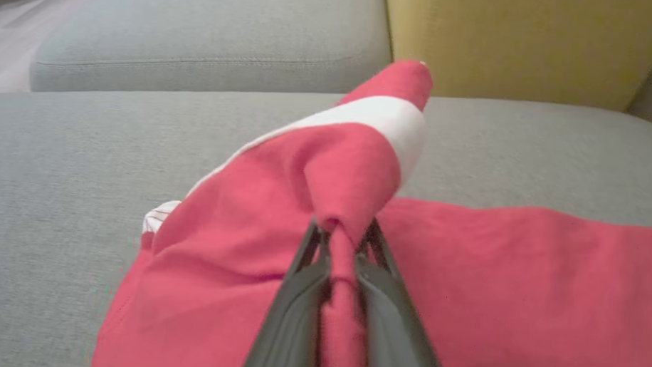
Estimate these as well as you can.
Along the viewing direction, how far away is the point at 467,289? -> Approx. 19.0 centimetres.
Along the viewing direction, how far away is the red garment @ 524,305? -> Approx. 18.2 centimetres.
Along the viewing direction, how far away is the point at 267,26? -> Approx. 52.6 centimetres.
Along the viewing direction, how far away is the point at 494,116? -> Approx. 31.8 centimetres.
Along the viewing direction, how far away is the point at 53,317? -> Approx. 19.0 centimetres.
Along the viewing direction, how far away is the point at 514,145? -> Approx. 28.3 centimetres.
